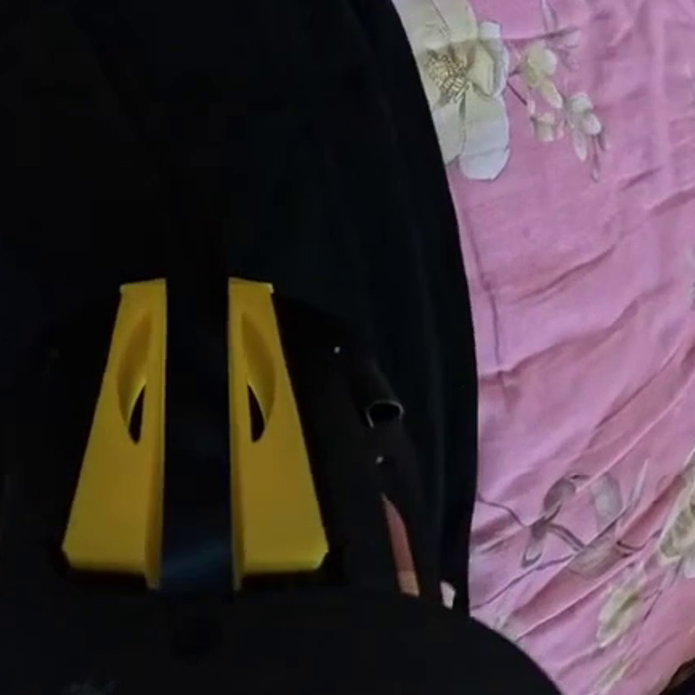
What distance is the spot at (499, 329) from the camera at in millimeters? 225
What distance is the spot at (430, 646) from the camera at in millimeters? 53
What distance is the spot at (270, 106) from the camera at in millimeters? 157
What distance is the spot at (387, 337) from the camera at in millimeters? 194
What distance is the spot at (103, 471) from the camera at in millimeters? 65
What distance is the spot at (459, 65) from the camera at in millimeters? 192
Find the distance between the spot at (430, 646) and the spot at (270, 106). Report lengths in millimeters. 171
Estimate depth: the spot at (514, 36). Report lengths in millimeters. 198
